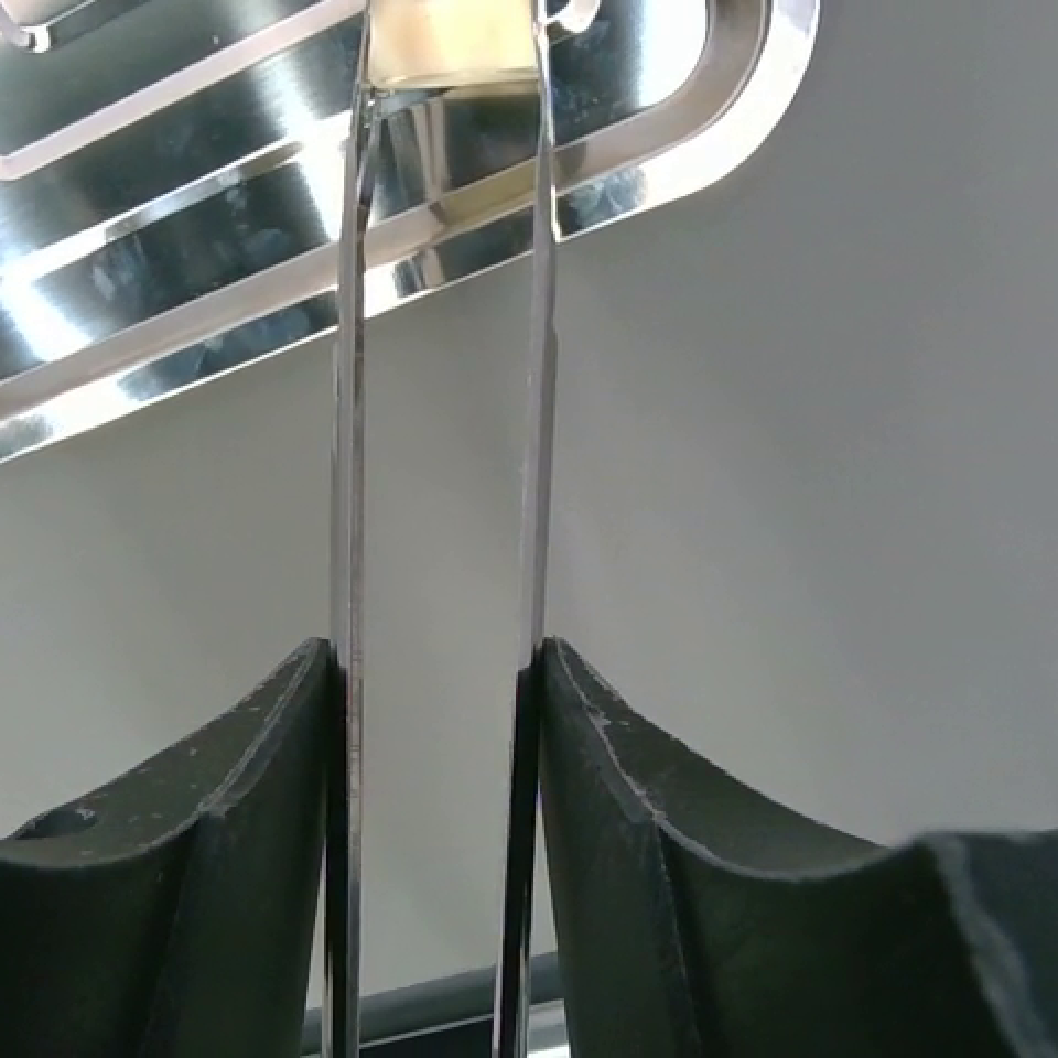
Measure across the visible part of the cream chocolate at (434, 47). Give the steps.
Real size ≈ 3.6 cm
Opposite edges: (371, 47), (534, 47)
Size in pixels = 534 − 371 = 163 px
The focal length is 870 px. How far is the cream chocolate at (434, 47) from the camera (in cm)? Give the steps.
Distance from the camera = focal length × real size ÷ size in pixels = 870 × 3.6 ÷ 163 = 19.2 cm
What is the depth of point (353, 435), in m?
0.23
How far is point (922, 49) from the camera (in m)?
0.18
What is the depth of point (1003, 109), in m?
0.18
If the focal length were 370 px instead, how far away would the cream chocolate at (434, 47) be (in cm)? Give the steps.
Distance from the camera = focal length × real size ÷ size in pixels = 370 × 3.6 ÷ 163 = 8.2 cm
